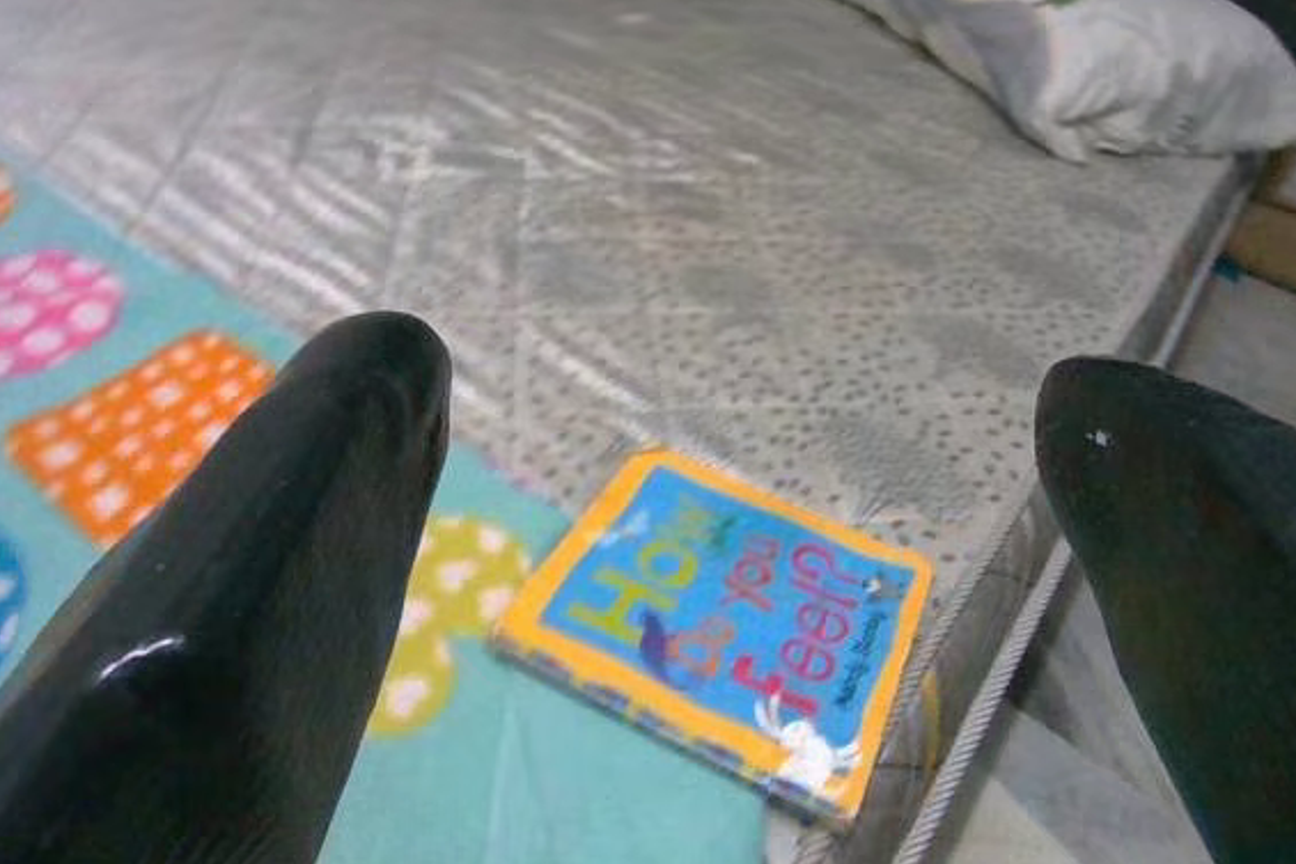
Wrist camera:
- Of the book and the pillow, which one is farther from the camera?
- the pillow
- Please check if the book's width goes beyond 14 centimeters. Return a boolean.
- true
